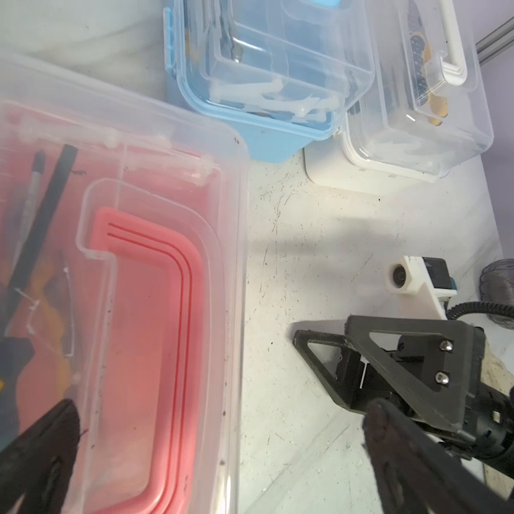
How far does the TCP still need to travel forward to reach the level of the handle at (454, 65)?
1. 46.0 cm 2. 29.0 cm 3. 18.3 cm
2. 29.0 cm
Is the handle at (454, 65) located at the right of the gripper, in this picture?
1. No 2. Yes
2. Yes
